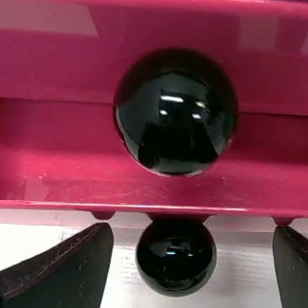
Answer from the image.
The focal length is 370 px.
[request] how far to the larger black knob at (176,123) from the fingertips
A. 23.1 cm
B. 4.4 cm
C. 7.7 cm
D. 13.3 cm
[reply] C.
